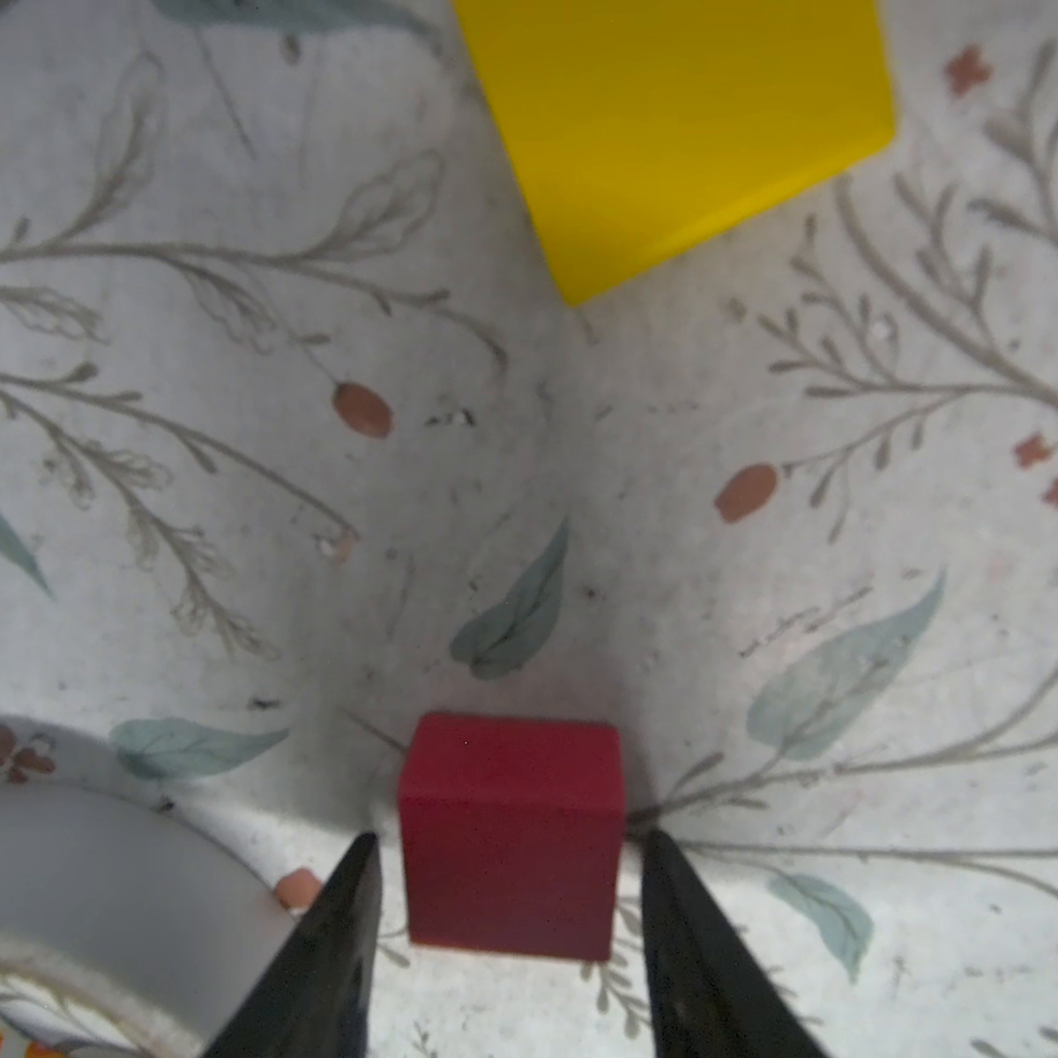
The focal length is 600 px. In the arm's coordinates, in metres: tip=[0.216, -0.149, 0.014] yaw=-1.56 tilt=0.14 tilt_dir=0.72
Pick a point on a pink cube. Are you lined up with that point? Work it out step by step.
Pink cube: pixel (513, 825)
Where the gripper would land: (504, 873)
Offset right in the picture ~ 0.002 m
Offset up in the picture ~ 0.017 m
Picture right, in the arm's axes = (cos(yaw), sin(yaw)) = (cos(-1.56), sin(-1.56)) = (0.011, -1.000)
Picture up, in the arm's axes = (-sin(yaw), cos(yaw)) = (1.000, 0.011)
Move = offset right * picture right + offset up * picture up = 0.002 * (0.011, -1.000) + 0.017 * (1.000, 0.011) = (0.017, -0.002) m
Goal = tip + move = (0.216, -0.149) + (0.017, -0.002) = (0.233, -0.151) m
Distance to move = sqrt(0.017**2 + (-0.002)**2) = 0.017 m
Lined up (within 0.02 m)? 0.017 < 0.02, so yes
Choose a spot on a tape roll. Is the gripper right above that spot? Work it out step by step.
Tape roll: pixel (28, 915)
Where the gripper would land: (504, 873)
Offset right in the picture ~ -0.070 m
Offset up in the picture ~ 0.000 m
Picture right, in the arm's axes = (cos(yaw), sin(yaw)) = (cos(-1.56), sin(-1.56)) = (0.011, -1.000)
Picture up, in the arm's axes = (-sin(yaw), cos(yaw)) = (1.000, 0.011)
Move = offset right * picture right + offset up * picture up = -0.070 * (0.011, -1.000) + 0.000 * (1.000, 0.011) = (-0.001, 0.070) m
Goal = tip + move = (0.216, -0.149) + (-0.001, 0.070) = (0.215, -0.079) m
Distance to move = sqrt((-0.001)**2 + 0.070**2) = 0.070 m
Lined up (within 0.02 m)? 0.070 >= 0.02, so no
